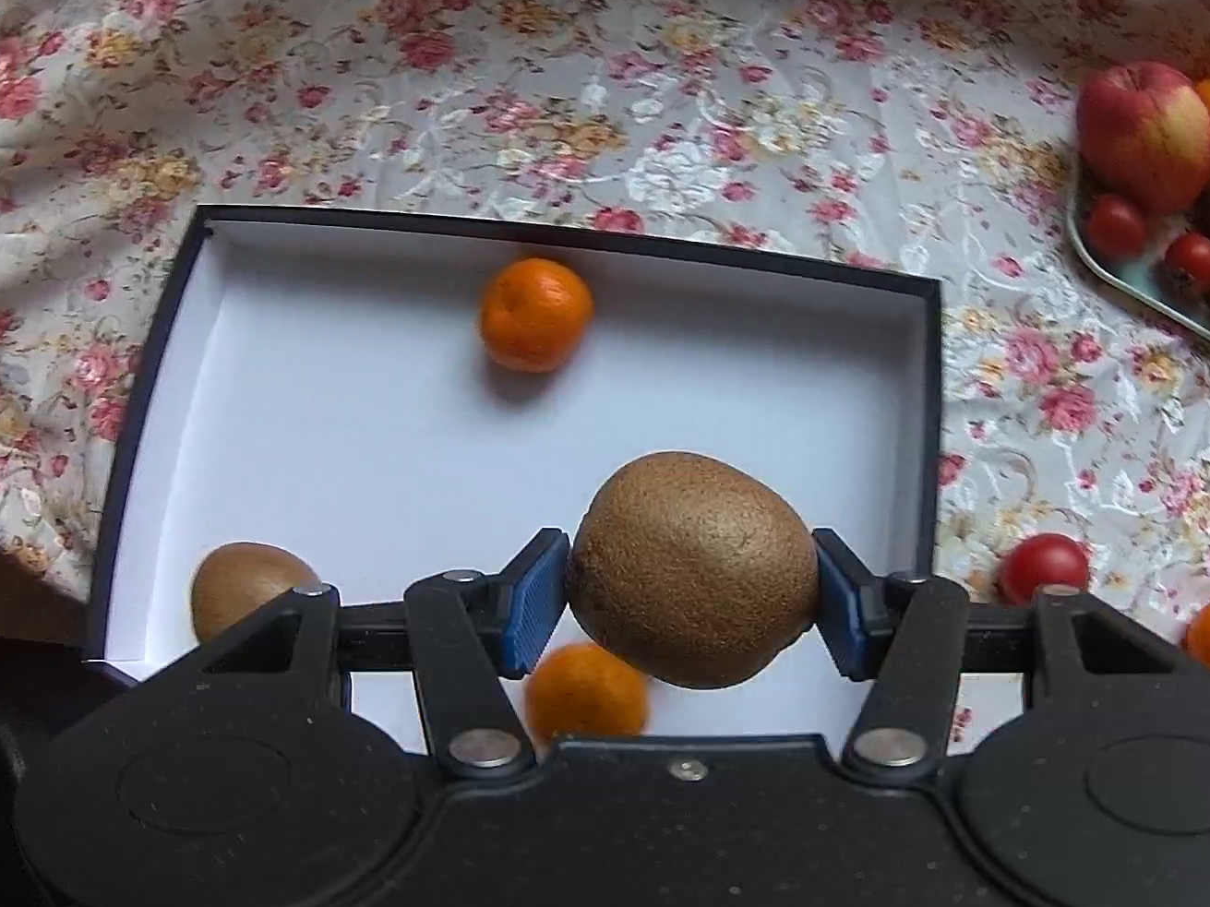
### If this image were split down the middle into two tiles, which tile would lack the part of the dark box at column 929, row 411, left or right?
left

### If the dark box at column 929, row 411 were slid sideways to the nearer side edge of the photo, which edge would it reach, right or left?
right

### If you slide a sheet of paper down over the printed photo from its top edge, which of the brown kiwi at column 694, row 567 or the mandarin at column 537, row 314 gets hidden first?
the mandarin

### If the camera focused exactly on the mandarin at column 537, row 314, would the brown kiwi at column 694, row 567 be blurred because it lies in front of the focus or behind the focus?
in front of the focus

